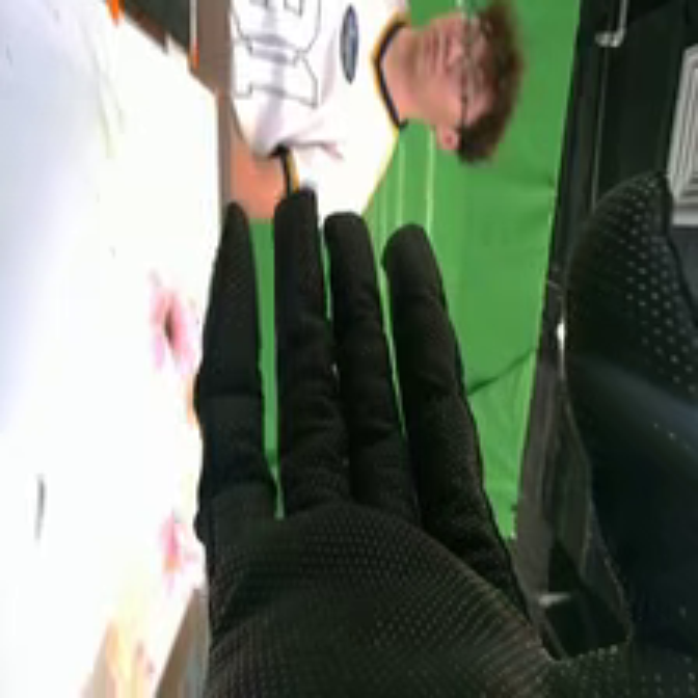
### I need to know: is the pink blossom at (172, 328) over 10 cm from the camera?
yes

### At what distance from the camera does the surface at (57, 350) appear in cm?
18.2 cm

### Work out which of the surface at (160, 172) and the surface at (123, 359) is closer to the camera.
the surface at (123, 359)

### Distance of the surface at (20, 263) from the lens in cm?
16.1 cm

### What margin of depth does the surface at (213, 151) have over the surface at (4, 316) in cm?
24.0 cm

